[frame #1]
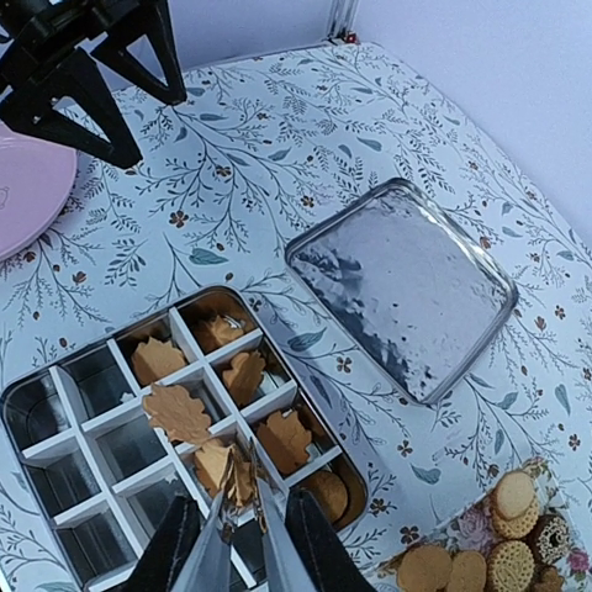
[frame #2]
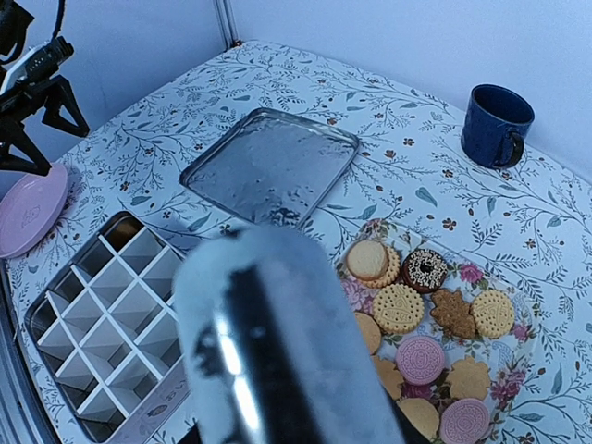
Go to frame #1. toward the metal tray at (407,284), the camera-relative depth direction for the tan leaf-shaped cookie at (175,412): farther
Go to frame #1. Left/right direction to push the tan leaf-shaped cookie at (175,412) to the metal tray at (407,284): right.
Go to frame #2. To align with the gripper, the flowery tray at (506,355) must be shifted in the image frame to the left.
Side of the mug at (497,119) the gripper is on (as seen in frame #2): left
